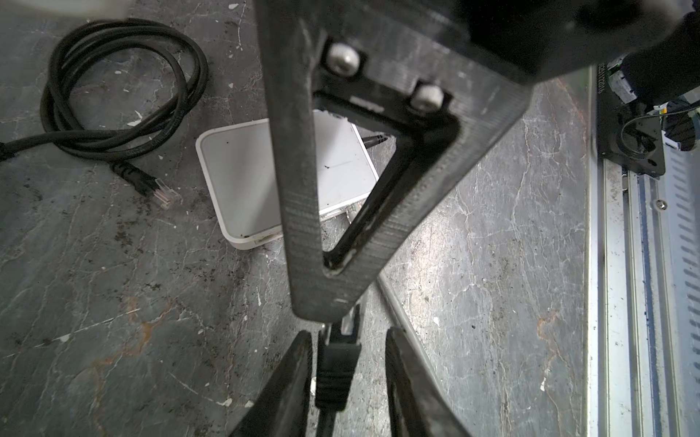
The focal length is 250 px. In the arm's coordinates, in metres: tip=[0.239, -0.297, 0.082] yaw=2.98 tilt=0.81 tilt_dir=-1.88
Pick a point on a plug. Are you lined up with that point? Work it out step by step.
Plug: at (151, 187)
Spot straight below the gripper: (347, 348)
Gap right in the image ≈ -0.114 m
Gap up in the image ≈ 0.079 m
Image right, in the arm's axes = (cos(yaw), sin(yaw)) = (cos(2.98), sin(2.98)) = (-0.987, 0.161)
Image up, in the arm's axes = (-sin(yaw), cos(yaw)) = (-0.161, -0.987)
Move = gap right × image right + gap up × image up = -0.114 × (-0.987, 0.161) + 0.079 × (-0.161, -0.987) = (0.100, -0.096) m
Target = tip + move = (0.239, -0.297) + (0.100, -0.096) = (0.339, -0.393) m
Distance to move = √(0.100² + (-0.096)²) = 0.139 m
Lined up (within 0.02 m)? 0.139 ≥ 0.02, so no
